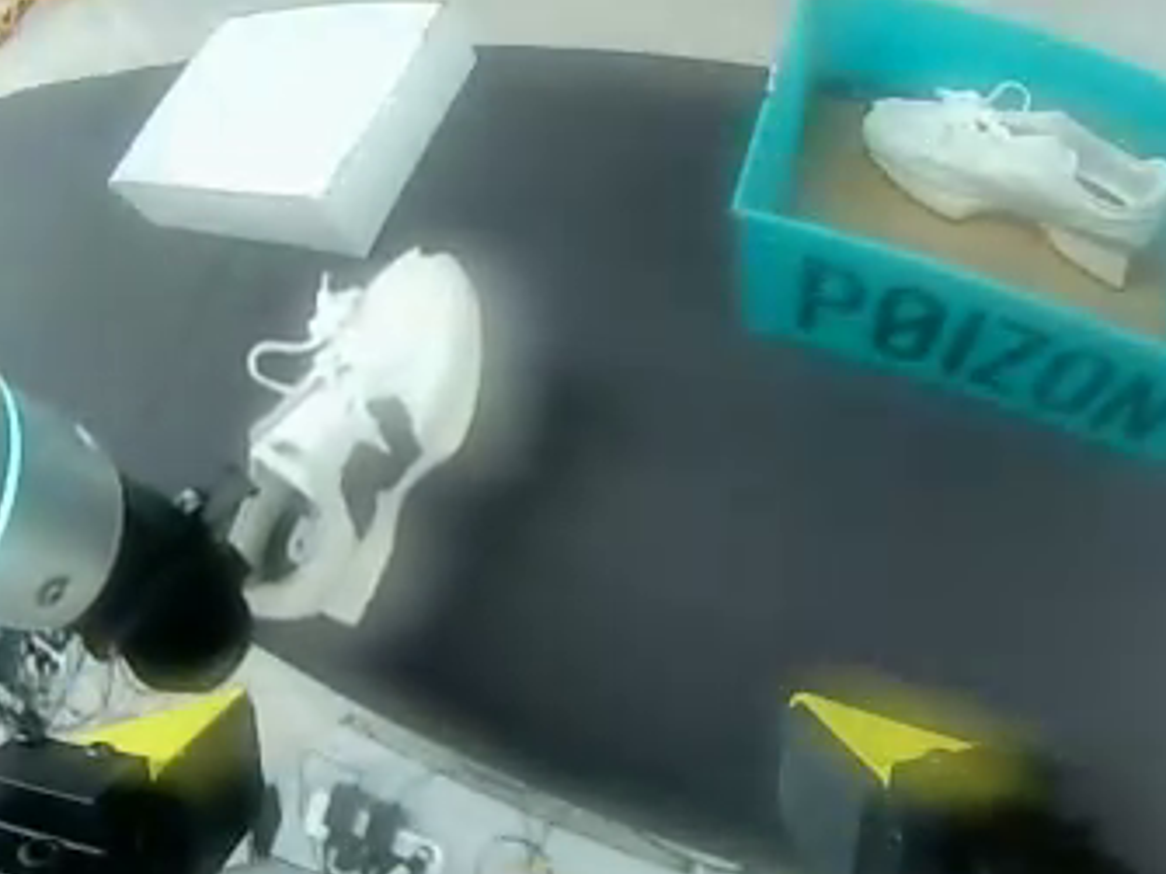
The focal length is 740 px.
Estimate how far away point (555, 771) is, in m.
0.517
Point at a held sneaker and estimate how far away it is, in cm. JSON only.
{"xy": [353, 433], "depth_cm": 46.5}
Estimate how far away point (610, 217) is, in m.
0.658
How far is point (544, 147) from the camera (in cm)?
70.8
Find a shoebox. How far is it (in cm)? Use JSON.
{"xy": [972, 311], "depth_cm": 41.8}
